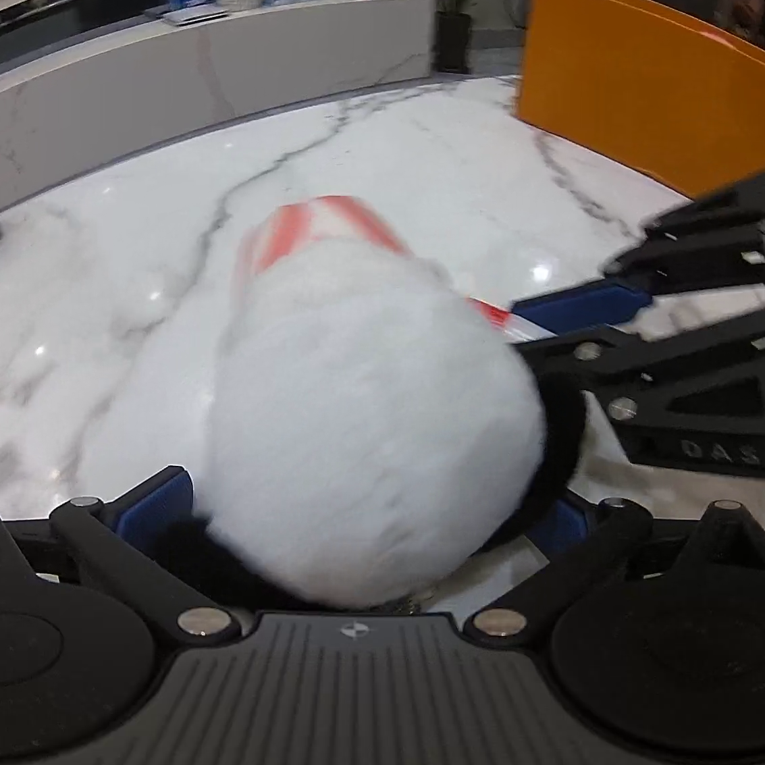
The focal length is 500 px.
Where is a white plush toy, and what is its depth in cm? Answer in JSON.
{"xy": [372, 438], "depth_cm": 9.1}
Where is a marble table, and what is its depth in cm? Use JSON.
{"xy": [82, 323], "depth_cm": 20.6}
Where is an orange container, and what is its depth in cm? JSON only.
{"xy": [689, 100], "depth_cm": 25.1}
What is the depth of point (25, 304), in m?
0.215
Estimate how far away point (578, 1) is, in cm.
25.8
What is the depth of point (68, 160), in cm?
108.9
